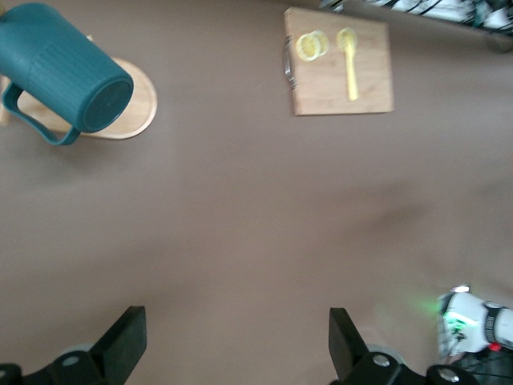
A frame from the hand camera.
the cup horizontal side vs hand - Left.
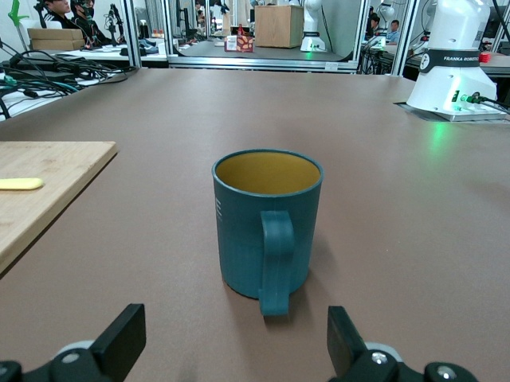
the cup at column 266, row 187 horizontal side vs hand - Right.
